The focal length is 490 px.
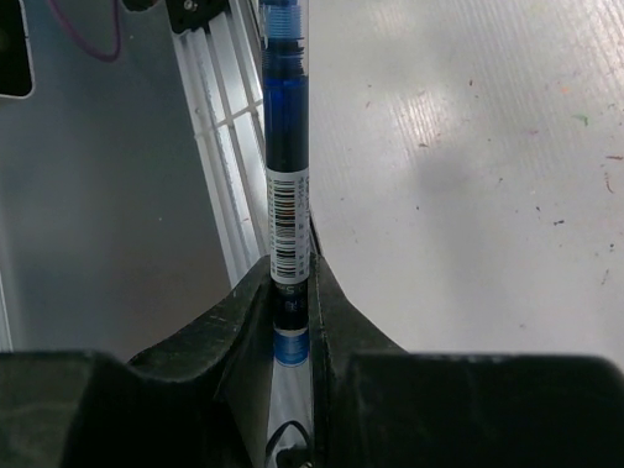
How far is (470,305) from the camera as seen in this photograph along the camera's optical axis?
35.5 cm

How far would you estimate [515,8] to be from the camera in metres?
0.329

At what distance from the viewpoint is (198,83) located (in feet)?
1.571

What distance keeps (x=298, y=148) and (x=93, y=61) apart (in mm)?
563

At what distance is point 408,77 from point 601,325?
0.719 feet

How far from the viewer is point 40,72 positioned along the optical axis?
2.050 ft

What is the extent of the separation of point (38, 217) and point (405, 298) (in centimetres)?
50.8

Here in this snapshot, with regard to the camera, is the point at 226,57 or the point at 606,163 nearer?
the point at 606,163

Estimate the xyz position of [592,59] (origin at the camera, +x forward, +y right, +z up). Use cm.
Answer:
(30.7, 18.2, 11.3)

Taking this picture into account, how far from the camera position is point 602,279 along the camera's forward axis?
311 mm

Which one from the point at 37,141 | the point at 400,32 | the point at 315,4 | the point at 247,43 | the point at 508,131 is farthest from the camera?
the point at 37,141

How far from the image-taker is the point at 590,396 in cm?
3.3

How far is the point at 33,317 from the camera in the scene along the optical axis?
0.648 m

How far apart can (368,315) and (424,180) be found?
4.59 inches

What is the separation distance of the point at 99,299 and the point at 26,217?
186mm

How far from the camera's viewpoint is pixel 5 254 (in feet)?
2.241

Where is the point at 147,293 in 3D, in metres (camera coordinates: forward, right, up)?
(0.529, -0.178, -0.064)

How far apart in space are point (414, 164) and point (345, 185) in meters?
0.061

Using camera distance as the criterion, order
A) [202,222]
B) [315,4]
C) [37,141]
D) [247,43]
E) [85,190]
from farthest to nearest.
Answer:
[37,141], [85,190], [202,222], [247,43], [315,4]

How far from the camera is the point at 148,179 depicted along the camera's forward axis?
1.712 feet

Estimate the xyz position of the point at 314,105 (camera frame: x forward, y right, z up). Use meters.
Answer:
(0.415, 0.002, 0.111)

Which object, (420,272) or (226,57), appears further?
(226,57)

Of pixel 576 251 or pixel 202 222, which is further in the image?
pixel 202 222
